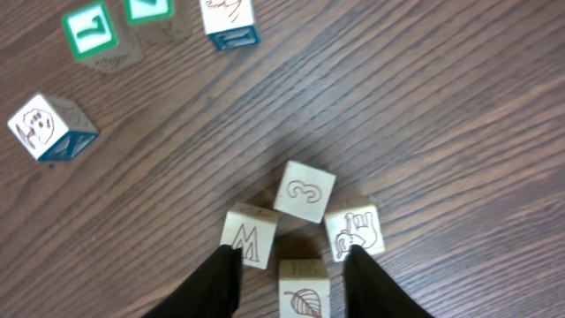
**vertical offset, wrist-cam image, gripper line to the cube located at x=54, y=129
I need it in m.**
A correction of 0.012 metres up.

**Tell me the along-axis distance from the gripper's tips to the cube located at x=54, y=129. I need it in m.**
0.095 metres ahead.

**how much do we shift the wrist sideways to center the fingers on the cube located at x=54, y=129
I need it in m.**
It's 0.141 metres left.

